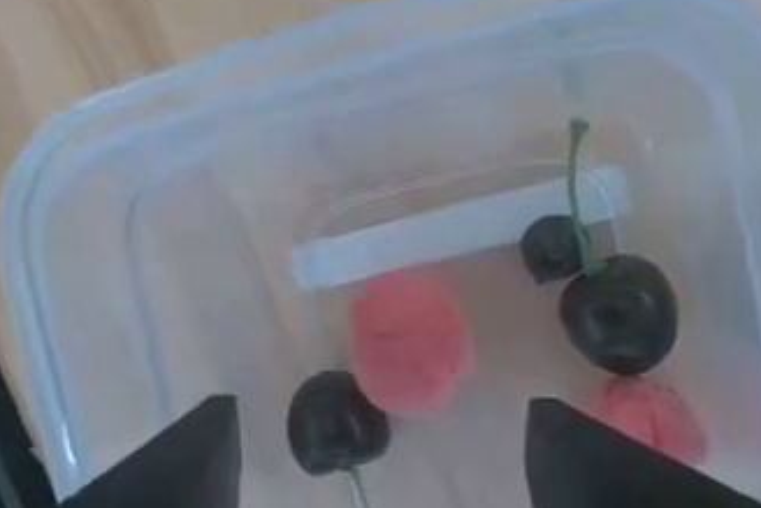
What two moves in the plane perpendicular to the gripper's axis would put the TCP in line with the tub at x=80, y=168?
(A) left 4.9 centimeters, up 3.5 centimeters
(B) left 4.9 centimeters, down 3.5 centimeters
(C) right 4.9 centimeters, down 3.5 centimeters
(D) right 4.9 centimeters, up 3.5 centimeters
A
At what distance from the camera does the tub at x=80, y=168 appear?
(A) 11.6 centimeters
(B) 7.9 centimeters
A
